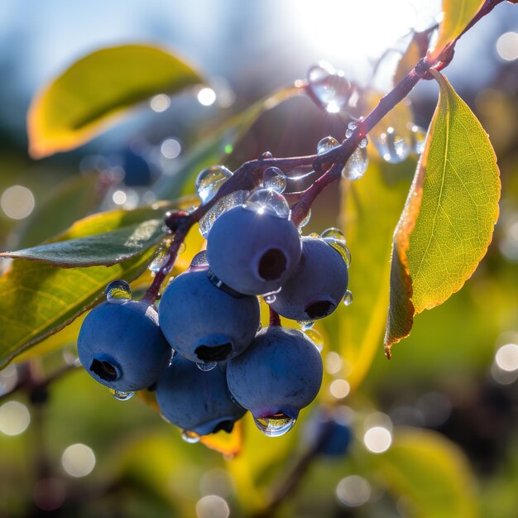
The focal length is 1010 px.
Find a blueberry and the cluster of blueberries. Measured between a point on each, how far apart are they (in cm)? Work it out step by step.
Blueberry: pixel (275, 375), depth: about 14.6 cm
Cluster of blueberries: pixel (224, 328), depth: about 13.9 cm
Gap across the image: about 1.0 cm
Depth gap = 14.6 - 13.9 = 0.7 cm
Distance = sqrt(gap across the image^2 + depth gap^2) = sqrt(1.0^2 + 0.7^2) = 1.2 cm
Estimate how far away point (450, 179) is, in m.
0.15
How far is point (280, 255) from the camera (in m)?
0.14
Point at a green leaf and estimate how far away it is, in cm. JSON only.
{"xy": [444, 214], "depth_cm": 15.3}
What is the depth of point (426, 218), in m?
0.15
